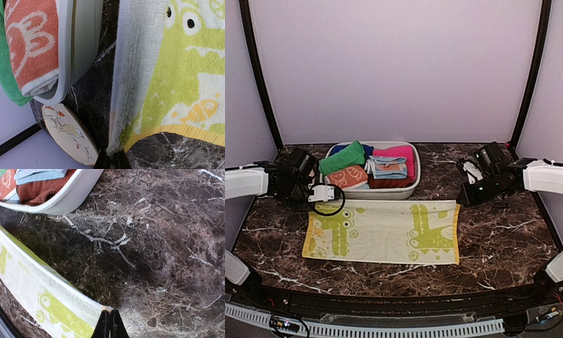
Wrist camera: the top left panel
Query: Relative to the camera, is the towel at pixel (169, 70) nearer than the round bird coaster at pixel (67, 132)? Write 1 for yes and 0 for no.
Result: 1
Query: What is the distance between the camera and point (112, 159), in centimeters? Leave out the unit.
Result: 7.0
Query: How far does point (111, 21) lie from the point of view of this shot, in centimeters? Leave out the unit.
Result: 13.8
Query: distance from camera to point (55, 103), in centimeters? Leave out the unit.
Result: 11.8
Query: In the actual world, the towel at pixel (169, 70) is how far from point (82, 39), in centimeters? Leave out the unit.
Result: 9.0
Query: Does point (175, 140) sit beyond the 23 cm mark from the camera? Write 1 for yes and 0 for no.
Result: 0
